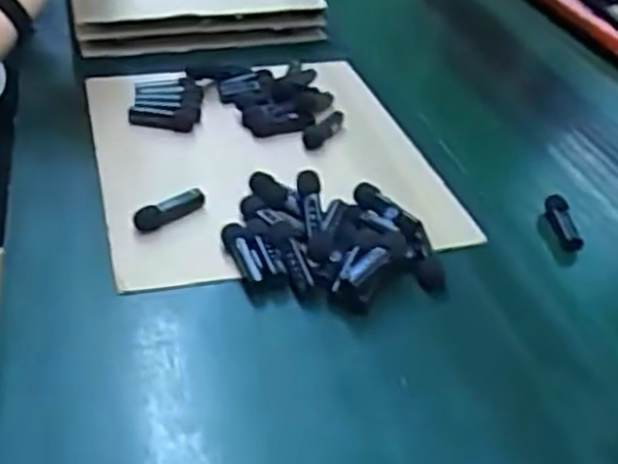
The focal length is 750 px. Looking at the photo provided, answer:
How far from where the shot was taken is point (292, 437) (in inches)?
17.75

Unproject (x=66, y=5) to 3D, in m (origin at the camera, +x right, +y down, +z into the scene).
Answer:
(-0.273, -0.255, 0.830)

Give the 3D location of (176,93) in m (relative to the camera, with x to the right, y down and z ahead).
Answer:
(-0.134, -0.140, 0.750)

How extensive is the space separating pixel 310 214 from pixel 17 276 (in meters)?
0.235

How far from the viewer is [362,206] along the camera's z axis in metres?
0.604

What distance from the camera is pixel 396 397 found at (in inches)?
18.86

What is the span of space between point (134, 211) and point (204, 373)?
0.571 feet

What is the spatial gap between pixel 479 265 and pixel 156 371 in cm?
26.5

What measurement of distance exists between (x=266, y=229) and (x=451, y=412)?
7.74 inches

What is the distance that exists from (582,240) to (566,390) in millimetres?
186

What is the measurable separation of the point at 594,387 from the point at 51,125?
0.560 m

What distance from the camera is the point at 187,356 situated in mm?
495

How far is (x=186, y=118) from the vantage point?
2.390 feet

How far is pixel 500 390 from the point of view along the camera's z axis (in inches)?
19.22

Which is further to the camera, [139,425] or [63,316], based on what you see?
[63,316]

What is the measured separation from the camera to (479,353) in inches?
20.19

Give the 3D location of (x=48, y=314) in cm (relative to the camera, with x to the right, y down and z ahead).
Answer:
(-19.0, 6.0, 54.1)

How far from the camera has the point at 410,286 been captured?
1.813ft

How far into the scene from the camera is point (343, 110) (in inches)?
29.79

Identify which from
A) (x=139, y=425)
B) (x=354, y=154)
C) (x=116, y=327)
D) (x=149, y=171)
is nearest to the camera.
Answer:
(x=139, y=425)

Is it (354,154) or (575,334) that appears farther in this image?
(354,154)

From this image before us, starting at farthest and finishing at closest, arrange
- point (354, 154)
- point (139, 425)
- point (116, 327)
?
point (354, 154) → point (116, 327) → point (139, 425)

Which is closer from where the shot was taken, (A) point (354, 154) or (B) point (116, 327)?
(B) point (116, 327)
